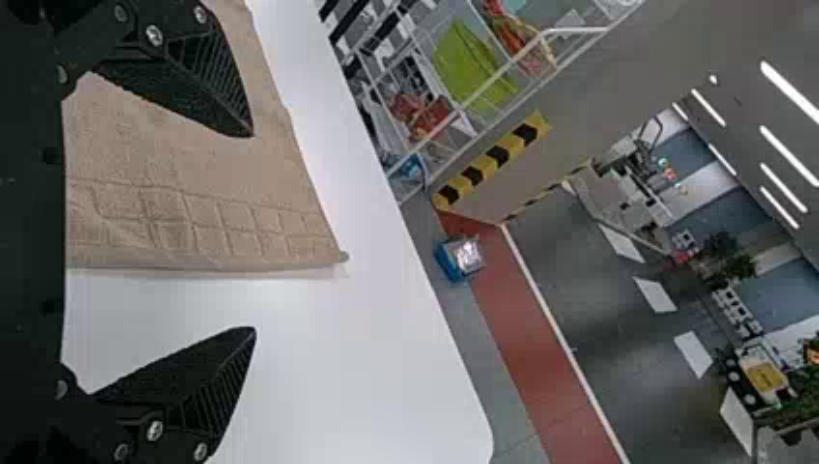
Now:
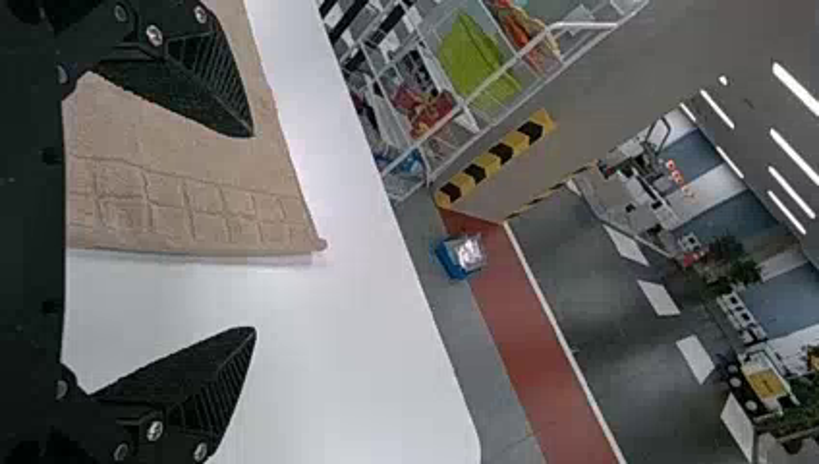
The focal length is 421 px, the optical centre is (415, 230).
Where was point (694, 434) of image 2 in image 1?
[693, 428]
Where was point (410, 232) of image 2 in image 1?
[410, 236]
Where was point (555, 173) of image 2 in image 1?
[550, 173]
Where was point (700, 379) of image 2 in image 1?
[698, 374]
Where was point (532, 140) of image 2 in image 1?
[527, 142]
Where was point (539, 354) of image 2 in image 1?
[540, 354]
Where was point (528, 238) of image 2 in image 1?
[525, 239]
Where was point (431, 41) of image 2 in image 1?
[426, 47]
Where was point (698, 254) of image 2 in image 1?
[693, 250]
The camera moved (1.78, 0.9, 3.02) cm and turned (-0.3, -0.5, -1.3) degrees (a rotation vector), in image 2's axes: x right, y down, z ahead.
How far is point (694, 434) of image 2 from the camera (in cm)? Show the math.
Match in image 1: (693, 428)
Lens distortion: small
Corrected for the turn = (693, 428) rotated by (0.3, 0.5, 1.3) degrees = (693, 433)
Disparity in x = 693 - 694 = -1 px, too small to triangulate
Depth ~ 390.2 cm
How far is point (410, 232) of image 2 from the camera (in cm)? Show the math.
Match in image 1: (410, 236)
Lens distortion: small
Corrected for the turn = (410, 236) rotated by (0.3, 0.5, 1.3) degrees = (414, 234)
Disparity in x = 414 - 410 = 4 px, too small to triangulate
Depth ~ 214.2 cm
